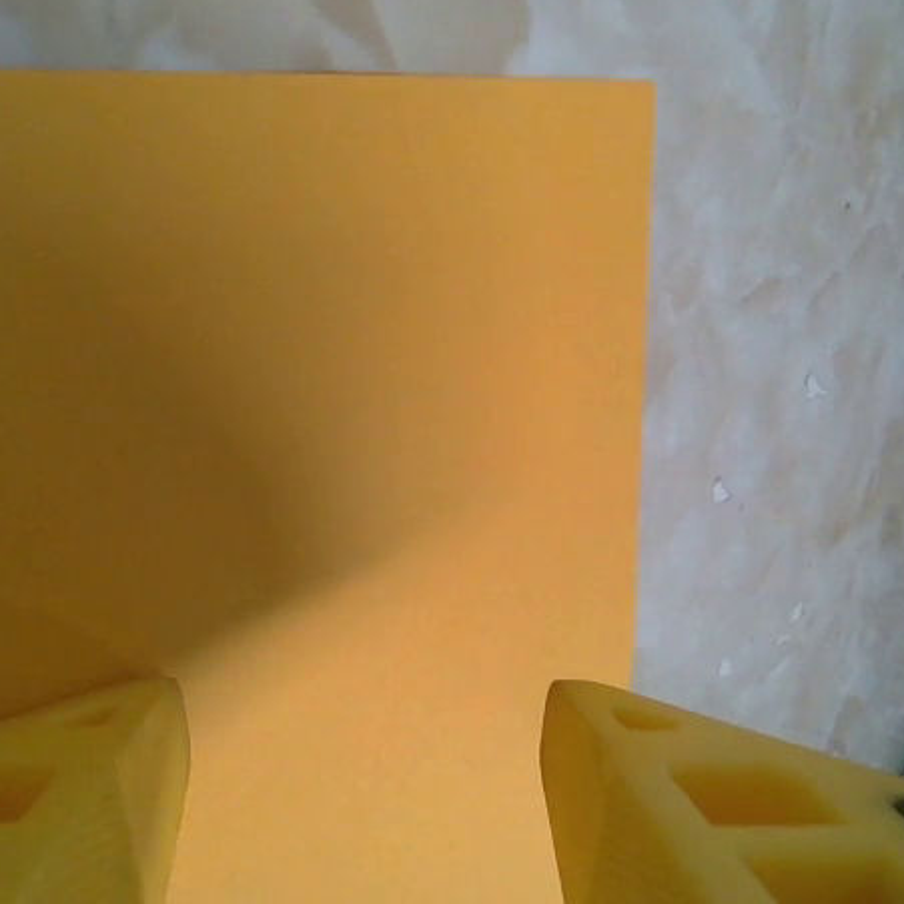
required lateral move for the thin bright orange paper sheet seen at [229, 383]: left
